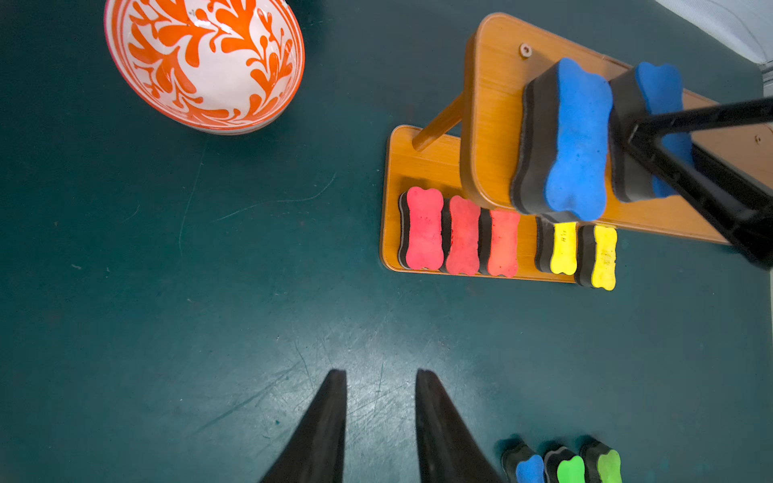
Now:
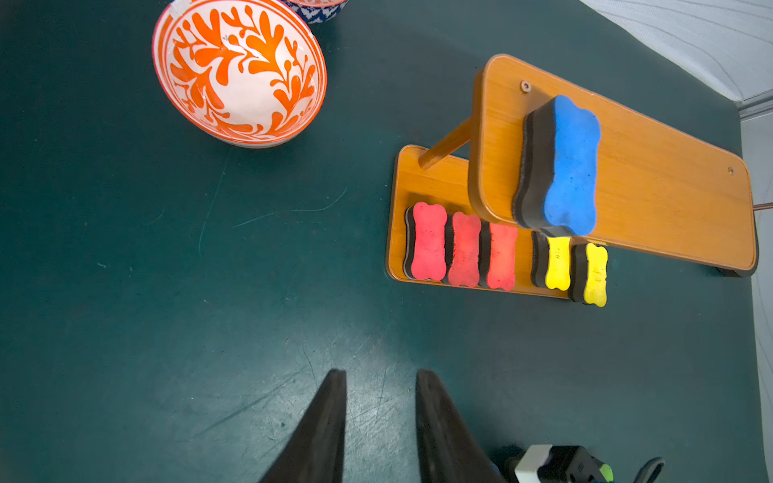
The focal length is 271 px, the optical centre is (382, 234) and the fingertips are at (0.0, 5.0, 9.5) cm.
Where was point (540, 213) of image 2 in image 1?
[541, 197]
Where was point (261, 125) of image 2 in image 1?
[238, 109]
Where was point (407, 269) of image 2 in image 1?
[402, 259]
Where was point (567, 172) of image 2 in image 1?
[572, 148]
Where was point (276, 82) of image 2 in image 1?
[253, 61]
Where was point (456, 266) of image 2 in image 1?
[455, 254]
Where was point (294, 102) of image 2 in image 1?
[272, 82]
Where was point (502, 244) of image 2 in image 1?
[504, 228]
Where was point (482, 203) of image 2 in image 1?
[475, 187]
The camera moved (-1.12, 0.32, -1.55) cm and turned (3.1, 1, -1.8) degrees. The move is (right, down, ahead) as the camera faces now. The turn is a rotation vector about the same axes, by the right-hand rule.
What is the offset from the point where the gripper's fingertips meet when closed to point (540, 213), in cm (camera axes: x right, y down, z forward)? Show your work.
In image 1: (541, 197)
Lens distortion: small
With the camera's turn undone = (541, 197) rotated by (-3.1, -1, 1.8) degrees = (535, 217)
Disparity in x = 535 - 540 = -5 px, too small to triangulate
Estimated depth: about 13.9 cm
Right of the camera = (x - centre x) * depth / focal length = (540 - 382) * 13.9 / 271 = 8.1 cm
Down from the camera = (y - centre y) * depth / focal length = (213 - 234) * 13.9 / 271 = -1.1 cm
Offset = (right, down, depth) - fingertips = (8.1, -1.1, 13.9) - (0.0, 5.0, 9.5) = (8.1, -6.1, 4.4) cm
Between the fingers? no
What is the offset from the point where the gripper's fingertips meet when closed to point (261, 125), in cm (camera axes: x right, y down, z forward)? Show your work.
In image 1: (238, 109)
Lens distortion: small
With the camera's turn undone = (238, 109) rotated by (-3.1, -1, 1.8) degrees = (239, 121)
Disparity in x = 239 - 261 = -22 px
Pixels from centre = 239 - 382 = -143 px
Depth = (focal length * move right - pixels from centre * move ahead) / disparity = (271 * (-1.12) - (-143) * (-1.55)) / (-22) = (-303.52 - 221.65) / (-22) = -525.17 / (-22) = 23.9 cm
Right of the camera: about -10.7 cm
Down from the camera: about -9.0 cm
Offset = (right, down, depth) - fingertips = (-10.7, -9.0, 23.9) - (0.0, 5.0, 9.5) = (-10.7, -14.0, 14.4) cm
Between the fingers? no
